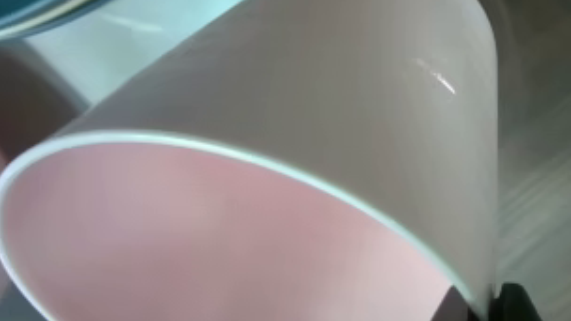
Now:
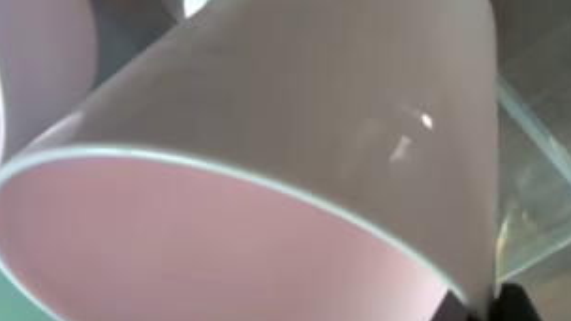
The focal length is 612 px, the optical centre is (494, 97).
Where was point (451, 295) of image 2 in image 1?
on the gripper
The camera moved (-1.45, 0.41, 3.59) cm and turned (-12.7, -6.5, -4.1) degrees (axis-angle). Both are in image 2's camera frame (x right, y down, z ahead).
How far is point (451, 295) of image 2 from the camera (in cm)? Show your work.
In image 1: it moves with the camera, so can't triangulate
Estimated depth ≈ 8.5 cm
